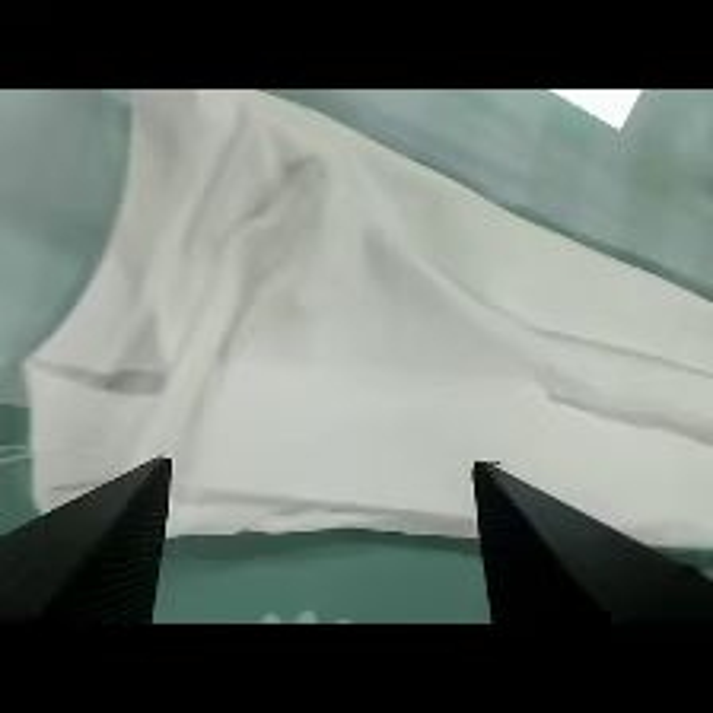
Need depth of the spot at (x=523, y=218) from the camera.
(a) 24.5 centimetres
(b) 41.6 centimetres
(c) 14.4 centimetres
b
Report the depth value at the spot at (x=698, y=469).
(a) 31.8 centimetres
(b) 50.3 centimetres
b
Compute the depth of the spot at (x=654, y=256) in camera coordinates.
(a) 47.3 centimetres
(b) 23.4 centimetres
a
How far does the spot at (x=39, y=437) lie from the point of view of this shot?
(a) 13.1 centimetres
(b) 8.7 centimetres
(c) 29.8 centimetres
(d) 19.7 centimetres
c
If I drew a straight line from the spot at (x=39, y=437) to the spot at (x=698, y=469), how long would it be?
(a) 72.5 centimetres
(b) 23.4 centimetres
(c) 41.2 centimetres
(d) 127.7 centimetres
c
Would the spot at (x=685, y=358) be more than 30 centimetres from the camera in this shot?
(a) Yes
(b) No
a
